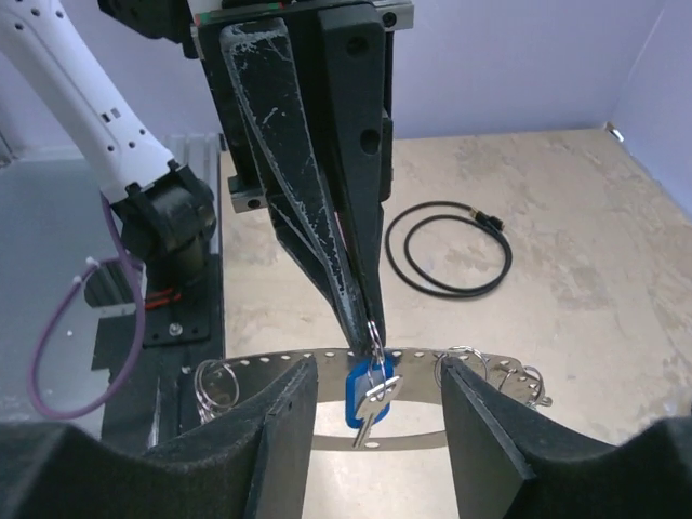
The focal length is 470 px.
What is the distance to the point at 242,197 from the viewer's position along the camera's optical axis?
0.226m

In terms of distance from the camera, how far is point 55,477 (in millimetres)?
35

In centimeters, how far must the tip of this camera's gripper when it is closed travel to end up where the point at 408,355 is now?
5.9

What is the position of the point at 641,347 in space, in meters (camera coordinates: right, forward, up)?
(0.356, 0.533, -0.106)

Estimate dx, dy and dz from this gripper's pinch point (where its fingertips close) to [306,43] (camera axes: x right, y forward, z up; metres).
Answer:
(-0.024, 0.018, 0.103)

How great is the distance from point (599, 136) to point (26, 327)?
3.046 feet

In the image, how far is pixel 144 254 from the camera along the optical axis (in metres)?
0.495

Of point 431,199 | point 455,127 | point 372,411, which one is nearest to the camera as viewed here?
point 372,411

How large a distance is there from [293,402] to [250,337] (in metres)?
0.446

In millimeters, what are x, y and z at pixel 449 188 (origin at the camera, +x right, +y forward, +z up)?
(161, 722, 110)

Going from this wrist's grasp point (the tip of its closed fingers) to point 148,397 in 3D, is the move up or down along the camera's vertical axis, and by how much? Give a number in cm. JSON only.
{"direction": "down", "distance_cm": 10.8}

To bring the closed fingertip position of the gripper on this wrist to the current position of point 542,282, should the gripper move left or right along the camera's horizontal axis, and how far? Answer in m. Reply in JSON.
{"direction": "right", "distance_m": 0.247}

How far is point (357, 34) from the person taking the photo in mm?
157

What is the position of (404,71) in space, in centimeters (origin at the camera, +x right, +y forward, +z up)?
(9.5, 74.7, 30.0)

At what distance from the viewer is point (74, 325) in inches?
20.91

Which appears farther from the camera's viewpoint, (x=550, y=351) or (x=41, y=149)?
(x=41, y=149)

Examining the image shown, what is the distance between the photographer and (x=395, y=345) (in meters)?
0.528

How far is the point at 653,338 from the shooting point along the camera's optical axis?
1.776ft

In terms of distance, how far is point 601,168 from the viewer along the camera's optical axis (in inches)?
30.67

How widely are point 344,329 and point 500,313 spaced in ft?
1.378

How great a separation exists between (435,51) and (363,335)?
665 mm

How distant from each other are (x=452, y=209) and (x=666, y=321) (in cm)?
31.9

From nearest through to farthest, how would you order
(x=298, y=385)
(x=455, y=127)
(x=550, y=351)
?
(x=298, y=385)
(x=550, y=351)
(x=455, y=127)

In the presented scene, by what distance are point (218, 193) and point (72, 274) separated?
0.706 ft

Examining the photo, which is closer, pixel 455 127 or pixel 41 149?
pixel 41 149

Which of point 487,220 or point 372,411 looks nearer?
point 372,411

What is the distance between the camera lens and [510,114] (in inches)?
33.23
